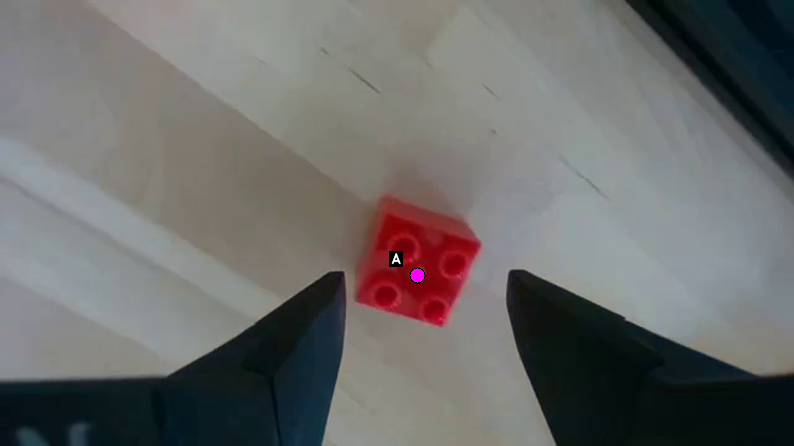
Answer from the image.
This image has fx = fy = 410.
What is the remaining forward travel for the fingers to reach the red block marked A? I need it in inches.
0.7 inches
